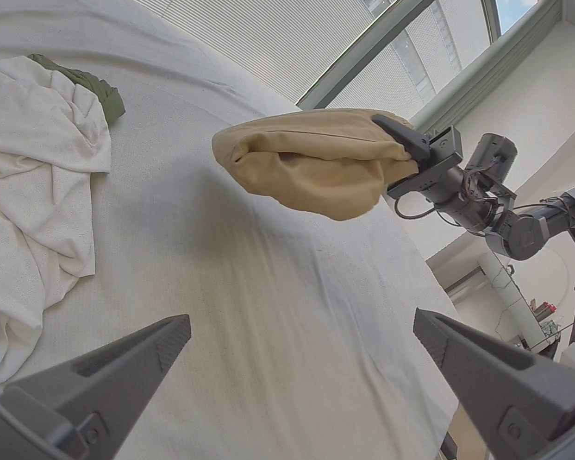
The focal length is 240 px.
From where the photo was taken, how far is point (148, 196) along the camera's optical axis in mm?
258

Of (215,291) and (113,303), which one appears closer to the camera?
(113,303)

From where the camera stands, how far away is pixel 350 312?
1.319 ft

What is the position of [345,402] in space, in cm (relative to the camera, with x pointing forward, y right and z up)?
(27.4, 7.2, -22.6)

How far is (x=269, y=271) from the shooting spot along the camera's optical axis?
1.097 feet

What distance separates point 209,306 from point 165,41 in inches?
29.13

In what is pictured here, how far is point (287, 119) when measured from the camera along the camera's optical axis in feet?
0.659

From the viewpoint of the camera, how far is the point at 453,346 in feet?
0.211

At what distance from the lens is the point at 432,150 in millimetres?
232

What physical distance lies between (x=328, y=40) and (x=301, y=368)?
148.3cm

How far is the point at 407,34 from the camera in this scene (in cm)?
103.7

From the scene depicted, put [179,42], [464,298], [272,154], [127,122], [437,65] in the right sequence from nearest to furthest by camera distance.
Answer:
[272,154]
[127,122]
[179,42]
[437,65]
[464,298]

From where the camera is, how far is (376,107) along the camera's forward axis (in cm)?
145.5

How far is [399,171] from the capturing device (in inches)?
9.17

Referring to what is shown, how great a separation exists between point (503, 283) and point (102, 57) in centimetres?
264.3

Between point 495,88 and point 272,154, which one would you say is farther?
point 495,88

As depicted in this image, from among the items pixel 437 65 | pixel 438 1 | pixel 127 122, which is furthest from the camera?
pixel 437 65

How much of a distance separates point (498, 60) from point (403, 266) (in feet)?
6.329

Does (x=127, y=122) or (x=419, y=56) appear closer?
(x=127, y=122)

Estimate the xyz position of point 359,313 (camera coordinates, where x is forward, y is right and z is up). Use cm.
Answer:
(41.9, 13.0, -15.3)

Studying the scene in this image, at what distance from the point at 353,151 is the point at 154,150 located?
27.0cm

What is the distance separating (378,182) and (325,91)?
1.320 meters

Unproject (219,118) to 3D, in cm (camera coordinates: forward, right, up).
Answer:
(47.7, -15.1, 23.8)
